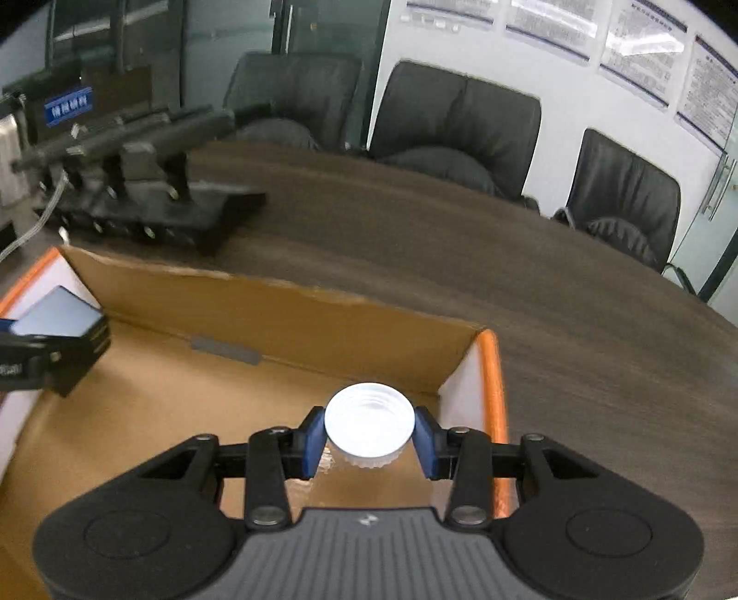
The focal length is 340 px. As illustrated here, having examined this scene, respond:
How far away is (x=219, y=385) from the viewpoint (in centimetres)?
21.3

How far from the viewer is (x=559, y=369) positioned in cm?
27.3

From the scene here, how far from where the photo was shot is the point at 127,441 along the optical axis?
16.9 cm

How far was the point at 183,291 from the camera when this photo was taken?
19.8 centimetres

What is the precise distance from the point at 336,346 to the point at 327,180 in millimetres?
351

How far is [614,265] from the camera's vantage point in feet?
1.491

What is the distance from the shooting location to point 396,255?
0.353 metres

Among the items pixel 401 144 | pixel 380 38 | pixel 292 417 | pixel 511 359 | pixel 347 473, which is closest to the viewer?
pixel 347 473

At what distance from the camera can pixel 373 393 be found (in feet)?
0.428

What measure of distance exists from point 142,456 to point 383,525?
7.28 inches

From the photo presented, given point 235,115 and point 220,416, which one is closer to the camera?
point 220,416

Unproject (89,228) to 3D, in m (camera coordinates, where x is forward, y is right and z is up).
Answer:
(0.312, -0.359, 0.132)

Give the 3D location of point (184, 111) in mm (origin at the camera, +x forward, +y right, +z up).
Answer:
(323, -238, 282)

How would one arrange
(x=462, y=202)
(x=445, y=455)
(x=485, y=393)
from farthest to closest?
(x=462, y=202)
(x=485, y=393)
(x=445, y=455)

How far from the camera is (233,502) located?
0.151 metres

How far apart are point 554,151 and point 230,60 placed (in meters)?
2.703

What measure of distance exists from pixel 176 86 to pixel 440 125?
308.5 cm

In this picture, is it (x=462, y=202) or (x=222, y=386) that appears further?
(x=462, y=202)

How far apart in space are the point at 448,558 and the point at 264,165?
57.4cm

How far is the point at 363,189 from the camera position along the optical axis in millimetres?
464

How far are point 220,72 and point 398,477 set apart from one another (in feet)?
11.010

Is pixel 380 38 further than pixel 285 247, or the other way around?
pixel 380 38

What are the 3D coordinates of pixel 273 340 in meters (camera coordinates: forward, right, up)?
(0.219, -0.064, -0.006)
